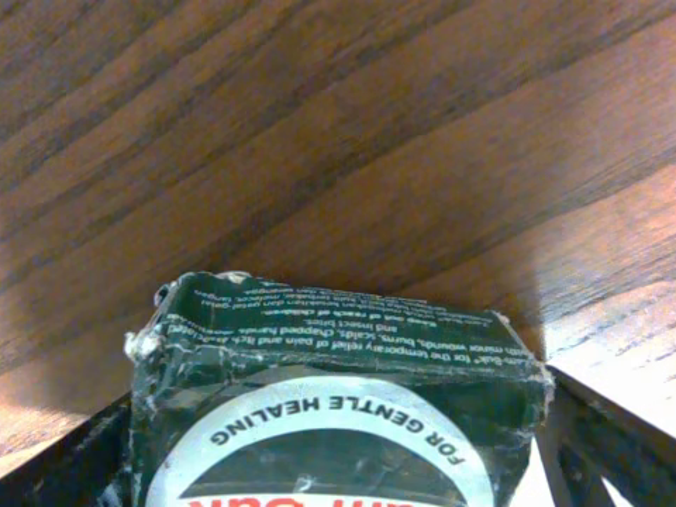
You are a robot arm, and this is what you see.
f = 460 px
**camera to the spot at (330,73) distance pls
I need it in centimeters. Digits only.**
7.8

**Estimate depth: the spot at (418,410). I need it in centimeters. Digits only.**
6.9

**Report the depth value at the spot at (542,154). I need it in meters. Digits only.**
0.083

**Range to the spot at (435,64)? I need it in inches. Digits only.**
3.1

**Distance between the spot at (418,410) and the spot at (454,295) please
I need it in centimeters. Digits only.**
2.9

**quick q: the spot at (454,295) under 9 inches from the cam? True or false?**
true

